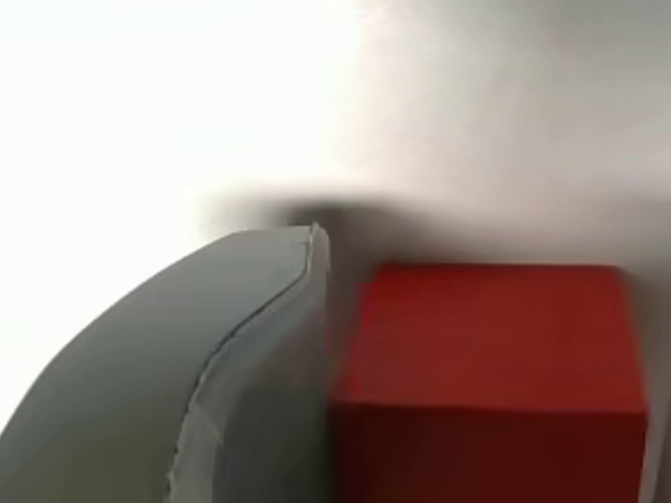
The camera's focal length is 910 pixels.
Assess if the surface at <12, 345> is at a larger distance from the camera than the surface at <385, 469>. True or false?
Answer: True.
Can you see whether the surface at <576, 289> or the surface at <618, 415> is farther from the camera?
Answer: The surface at <576, 289>.
How far away from the viewer does the red cube @ <488, 427> sit?
Answer: 11.4 cm.
which is nearer, the surface at <19, 357> or the surface at <78, 31>
Answer: The surface at <78, 31>.
Please determine how far apart the red cube @ <488, 427> and the surface at <199, 173> are.
Answer: 6.4 cm.
